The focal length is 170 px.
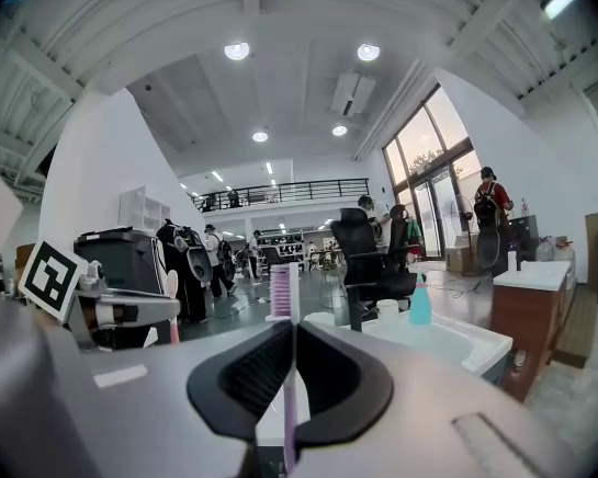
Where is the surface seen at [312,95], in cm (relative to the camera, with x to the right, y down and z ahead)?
(42.2, -448.4, 422.9)

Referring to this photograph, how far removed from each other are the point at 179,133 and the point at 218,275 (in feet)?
18.733

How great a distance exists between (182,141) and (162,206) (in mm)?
4868

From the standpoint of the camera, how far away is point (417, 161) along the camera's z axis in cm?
397.4

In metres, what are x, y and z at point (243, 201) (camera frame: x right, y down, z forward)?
(-2.256, -1.535, 6.392)

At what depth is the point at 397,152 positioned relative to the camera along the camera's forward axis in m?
4.739

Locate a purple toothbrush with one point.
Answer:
[281,292]

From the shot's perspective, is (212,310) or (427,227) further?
(427,227)

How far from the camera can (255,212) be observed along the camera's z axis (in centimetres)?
601.8

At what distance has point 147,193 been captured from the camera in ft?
6.721

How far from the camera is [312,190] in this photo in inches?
253.49

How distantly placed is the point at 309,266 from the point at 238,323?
4.728m

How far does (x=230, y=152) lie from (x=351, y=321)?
713.0 cm

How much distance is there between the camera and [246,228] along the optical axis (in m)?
6.037

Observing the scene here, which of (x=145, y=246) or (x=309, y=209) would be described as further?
(x=309, y=209)

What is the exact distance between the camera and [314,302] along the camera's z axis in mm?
2375

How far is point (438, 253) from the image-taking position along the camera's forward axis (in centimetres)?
367.7

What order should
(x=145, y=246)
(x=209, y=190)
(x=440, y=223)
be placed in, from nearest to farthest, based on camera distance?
(x=145, y=246) → (x=440, y=223) → (x=209, y=190)
